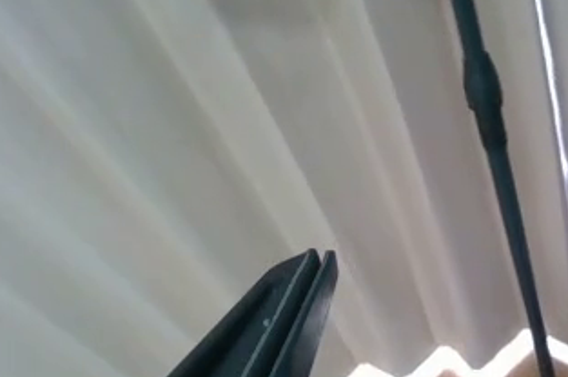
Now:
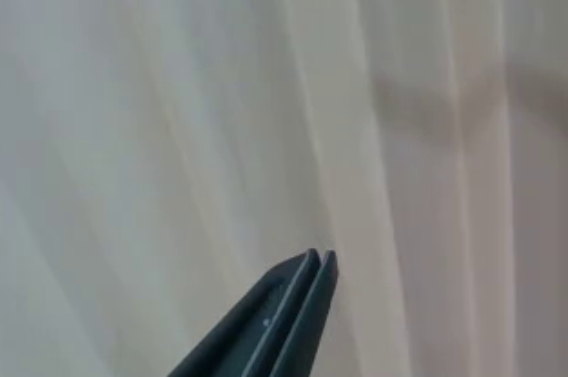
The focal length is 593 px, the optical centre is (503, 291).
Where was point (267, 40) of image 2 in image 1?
out of view
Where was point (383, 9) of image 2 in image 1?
out of view
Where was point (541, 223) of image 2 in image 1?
[427, 91]
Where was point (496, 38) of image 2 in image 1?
out of view
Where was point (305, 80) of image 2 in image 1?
out of view
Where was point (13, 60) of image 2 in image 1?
out of view
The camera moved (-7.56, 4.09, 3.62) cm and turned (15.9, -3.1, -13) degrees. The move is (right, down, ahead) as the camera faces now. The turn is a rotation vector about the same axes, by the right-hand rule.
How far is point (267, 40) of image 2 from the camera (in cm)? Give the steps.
Match in image 1: out of view, so can't triangulate
Depth ≈ 72.1 cm
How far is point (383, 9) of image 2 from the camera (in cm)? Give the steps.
Match in image 1: out of view, so can't triangulate
Depth ≈ 69.9 cm
